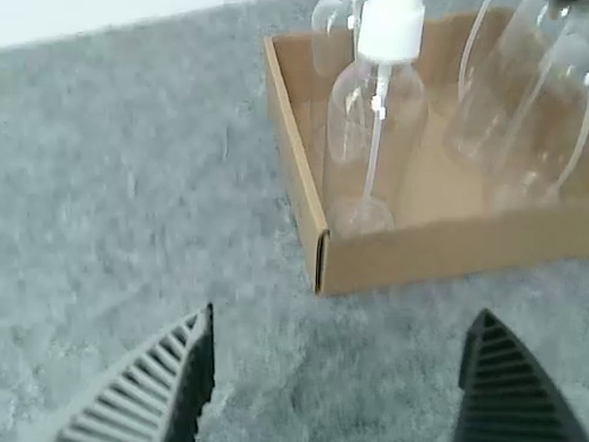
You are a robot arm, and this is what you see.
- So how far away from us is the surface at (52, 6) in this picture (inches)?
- 16.2 inches
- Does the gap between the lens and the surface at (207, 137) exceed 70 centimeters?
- nope
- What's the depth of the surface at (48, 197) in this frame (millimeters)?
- 293 millimeters
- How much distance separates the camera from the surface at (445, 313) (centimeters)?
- 23.8 centimeters
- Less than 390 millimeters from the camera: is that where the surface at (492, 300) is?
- yep
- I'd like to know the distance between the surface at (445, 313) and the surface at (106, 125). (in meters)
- 0.228 meters
